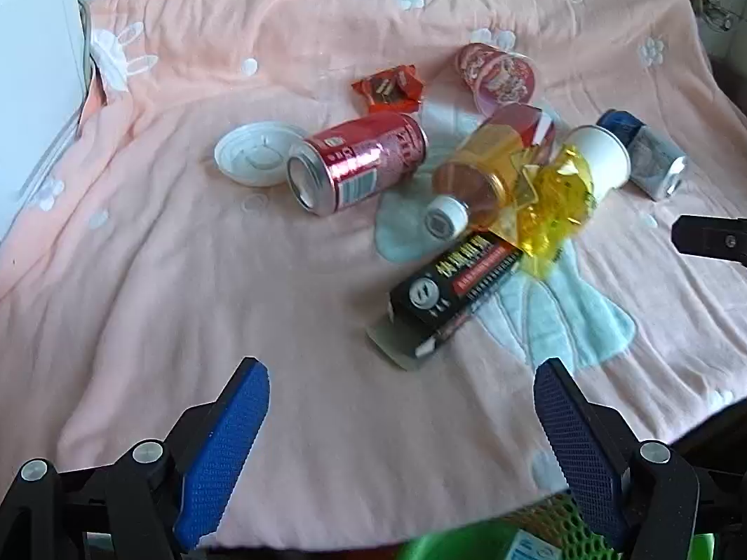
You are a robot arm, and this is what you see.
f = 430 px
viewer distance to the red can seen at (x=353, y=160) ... 320 mm.
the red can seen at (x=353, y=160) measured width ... 63 mm.
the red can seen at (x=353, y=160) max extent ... 119 mm.
